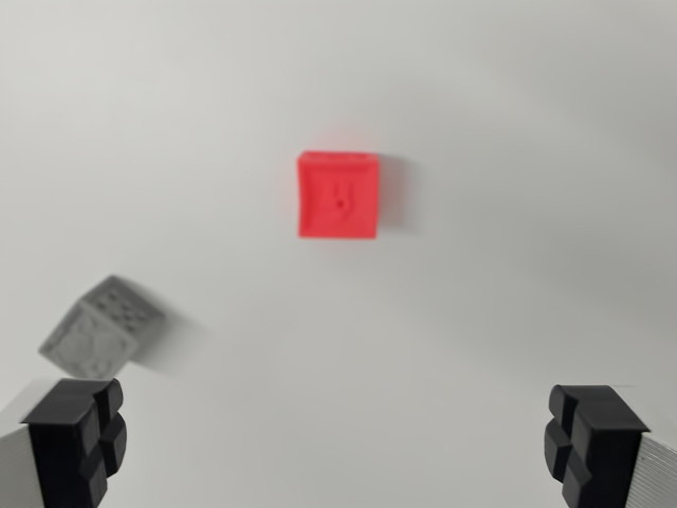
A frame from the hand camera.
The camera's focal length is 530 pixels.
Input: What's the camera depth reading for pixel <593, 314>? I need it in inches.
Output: 16.8 inches
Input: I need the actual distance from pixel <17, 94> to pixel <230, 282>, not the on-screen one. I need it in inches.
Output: 7.9 inches
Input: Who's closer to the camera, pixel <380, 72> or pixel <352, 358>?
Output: pixel <380, 72>
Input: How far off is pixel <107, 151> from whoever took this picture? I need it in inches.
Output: 15.6 inches
